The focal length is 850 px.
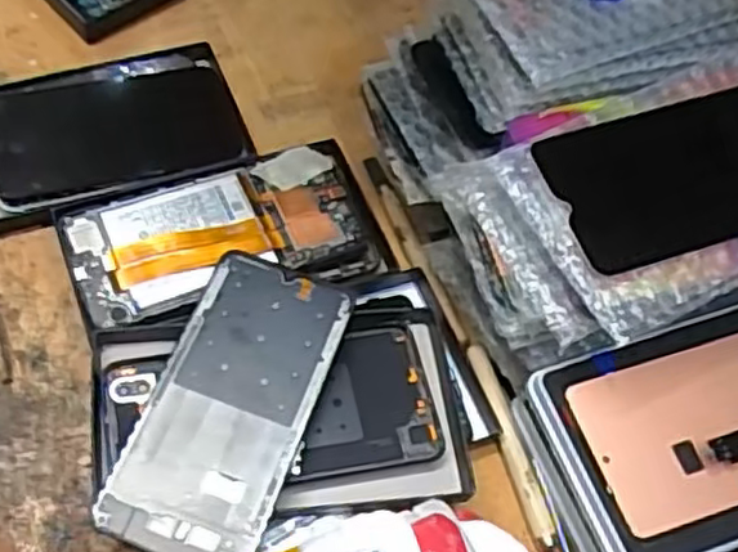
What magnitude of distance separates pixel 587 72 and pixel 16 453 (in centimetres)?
32.4

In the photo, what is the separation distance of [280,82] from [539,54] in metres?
0.202

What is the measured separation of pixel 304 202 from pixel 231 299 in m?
0.090

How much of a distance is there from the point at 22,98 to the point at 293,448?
0.851 ft

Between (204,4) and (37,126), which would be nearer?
(37,126)

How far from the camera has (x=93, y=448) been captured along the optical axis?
404 millimetres

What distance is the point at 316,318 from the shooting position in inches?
16.50

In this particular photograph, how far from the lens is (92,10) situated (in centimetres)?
53.2

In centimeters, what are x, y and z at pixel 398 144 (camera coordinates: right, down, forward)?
(1.4, -7.0, 46.0)

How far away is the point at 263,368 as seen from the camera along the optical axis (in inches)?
15.78

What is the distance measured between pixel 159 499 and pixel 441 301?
185 mm

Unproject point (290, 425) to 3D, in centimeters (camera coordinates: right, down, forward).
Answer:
(-3.7, 6.9, 38.8)

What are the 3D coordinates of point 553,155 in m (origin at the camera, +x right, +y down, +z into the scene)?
(0.080, -0.053, 0.391)

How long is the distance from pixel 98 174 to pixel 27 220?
47 millimetres

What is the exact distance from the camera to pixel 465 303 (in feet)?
1.476

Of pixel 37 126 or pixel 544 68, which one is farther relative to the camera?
pixel 37 126

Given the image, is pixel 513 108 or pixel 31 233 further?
pixel 31 233

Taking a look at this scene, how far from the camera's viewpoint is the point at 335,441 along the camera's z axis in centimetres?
41.0

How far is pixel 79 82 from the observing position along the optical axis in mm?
491

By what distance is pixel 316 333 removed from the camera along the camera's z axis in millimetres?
414

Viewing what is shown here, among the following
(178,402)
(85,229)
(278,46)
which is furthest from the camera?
(278,46)

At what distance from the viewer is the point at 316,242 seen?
1.550 feet

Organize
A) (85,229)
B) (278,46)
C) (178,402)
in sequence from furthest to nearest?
1. (278,46)
2. (85,229)
3. (178,402)
